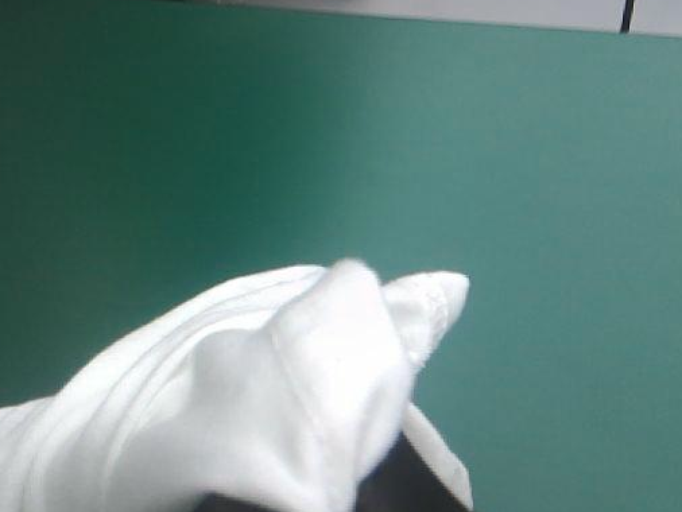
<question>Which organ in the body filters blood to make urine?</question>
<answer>The kidney</answer>
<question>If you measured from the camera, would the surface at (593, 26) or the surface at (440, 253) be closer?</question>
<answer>surface at (440, 253)</answer>
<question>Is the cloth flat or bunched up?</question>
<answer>The cloth is bunched up.</answer>
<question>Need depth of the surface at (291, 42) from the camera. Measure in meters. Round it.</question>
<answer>0.71</answer>
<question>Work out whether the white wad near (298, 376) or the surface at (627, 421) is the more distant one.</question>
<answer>surface at (627, 421)</answer>
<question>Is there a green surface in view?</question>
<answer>Yes, there is.</answer>
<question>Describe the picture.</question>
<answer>A crumpled piece of white fabric is seen close up in front of a plain green surface, with something dark at the bottom edge.</answer>
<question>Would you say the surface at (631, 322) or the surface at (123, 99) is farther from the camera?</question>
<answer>surface at (123, 99)</answer>
